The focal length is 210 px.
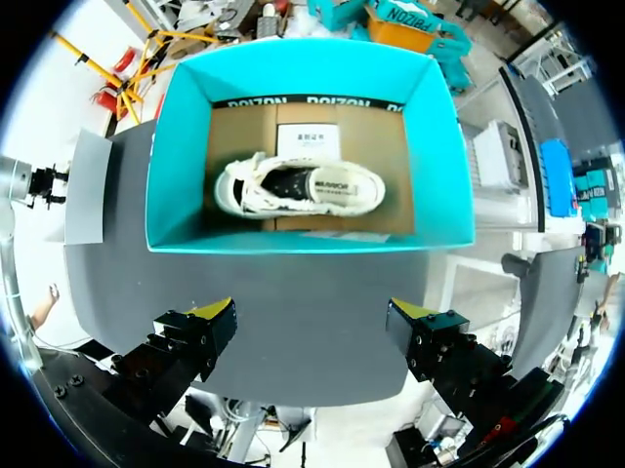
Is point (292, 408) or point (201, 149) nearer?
point (201, 149)

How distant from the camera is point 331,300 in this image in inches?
13.80

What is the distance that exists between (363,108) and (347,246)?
291 millimetres

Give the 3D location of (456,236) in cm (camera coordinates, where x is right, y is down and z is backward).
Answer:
(19.1, 0.7, -22.8)

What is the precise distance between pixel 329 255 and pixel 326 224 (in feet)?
0.174

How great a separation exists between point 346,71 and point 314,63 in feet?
0.169

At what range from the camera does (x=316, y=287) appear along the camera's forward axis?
350mm

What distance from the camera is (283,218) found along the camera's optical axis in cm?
34.4

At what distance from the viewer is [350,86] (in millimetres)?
286

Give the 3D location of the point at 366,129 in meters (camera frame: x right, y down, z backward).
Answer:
(0.098, -0.188, -0.340)

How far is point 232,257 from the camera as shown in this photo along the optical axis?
1.137 ft

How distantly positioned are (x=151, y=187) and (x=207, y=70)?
20.9 centimetres

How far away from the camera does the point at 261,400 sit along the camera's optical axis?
353mm

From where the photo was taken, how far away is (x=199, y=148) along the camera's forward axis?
0.309 meters

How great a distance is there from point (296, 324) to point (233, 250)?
0.224 m

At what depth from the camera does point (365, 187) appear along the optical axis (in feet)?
1.007

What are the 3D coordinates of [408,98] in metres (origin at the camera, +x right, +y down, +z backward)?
(0.177, -0.246, -0.297)

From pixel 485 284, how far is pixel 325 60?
75.0 cm

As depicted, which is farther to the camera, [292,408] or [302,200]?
[292,408]

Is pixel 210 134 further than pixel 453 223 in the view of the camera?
Yes

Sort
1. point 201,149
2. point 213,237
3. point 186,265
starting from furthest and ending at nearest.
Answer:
point 186,265
point 201,149
point 213,237

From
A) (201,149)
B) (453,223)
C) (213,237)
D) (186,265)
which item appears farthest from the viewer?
(186,265)

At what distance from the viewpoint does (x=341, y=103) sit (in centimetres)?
33.3
